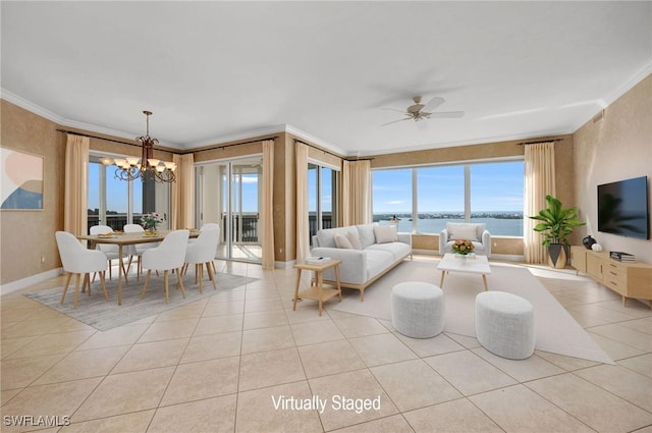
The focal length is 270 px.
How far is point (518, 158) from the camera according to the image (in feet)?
19.7

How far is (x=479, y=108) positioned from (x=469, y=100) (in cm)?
47

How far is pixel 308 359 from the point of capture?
211cm

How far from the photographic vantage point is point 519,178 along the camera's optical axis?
6480 millimetres

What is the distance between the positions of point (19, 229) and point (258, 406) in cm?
482

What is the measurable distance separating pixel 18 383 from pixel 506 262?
7.29 m

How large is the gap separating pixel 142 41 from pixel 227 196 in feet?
12.4

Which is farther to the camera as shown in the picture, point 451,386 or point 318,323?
point 318,323

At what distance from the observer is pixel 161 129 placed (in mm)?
5414

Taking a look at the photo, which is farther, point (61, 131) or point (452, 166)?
point (452, 166)

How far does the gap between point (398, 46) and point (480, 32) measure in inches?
28.0

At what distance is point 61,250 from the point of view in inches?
126

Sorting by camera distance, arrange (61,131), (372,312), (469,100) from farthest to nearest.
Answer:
(61,131) → (469,100) → (372,312)

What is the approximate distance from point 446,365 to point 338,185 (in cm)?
599

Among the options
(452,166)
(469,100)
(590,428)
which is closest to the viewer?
(590,428)

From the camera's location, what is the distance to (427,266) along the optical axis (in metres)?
5.44

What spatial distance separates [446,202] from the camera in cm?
710

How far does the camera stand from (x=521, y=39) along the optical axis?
2.55 meters

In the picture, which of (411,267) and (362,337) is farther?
(411,267)

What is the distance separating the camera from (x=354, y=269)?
3.52 m

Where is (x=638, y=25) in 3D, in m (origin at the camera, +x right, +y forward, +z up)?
(2.72, 2.37, 1.66)

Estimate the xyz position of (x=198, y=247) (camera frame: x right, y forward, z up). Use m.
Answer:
(-1.82, 3.87, -0.43)

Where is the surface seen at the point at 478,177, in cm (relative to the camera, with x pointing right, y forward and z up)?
(370, 661, 94)
